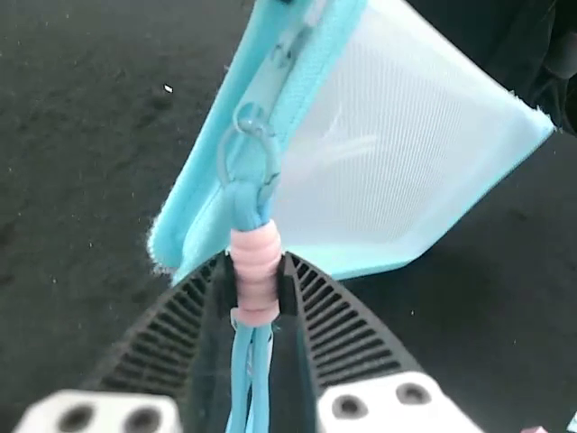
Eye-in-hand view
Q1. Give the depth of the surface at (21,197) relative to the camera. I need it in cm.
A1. roughly 32.1 centimeters

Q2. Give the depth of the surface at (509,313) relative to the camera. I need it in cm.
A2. roughly 29.8 centimeters

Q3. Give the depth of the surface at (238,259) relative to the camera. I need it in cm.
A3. roughly 12.9 centimeters

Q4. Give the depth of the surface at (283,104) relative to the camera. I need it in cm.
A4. roughly 12.6 centimeters

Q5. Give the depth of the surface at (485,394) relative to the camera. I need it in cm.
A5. roughly 26.5 centimeters

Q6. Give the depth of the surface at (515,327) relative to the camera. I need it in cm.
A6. roughly 29.3 centimeters

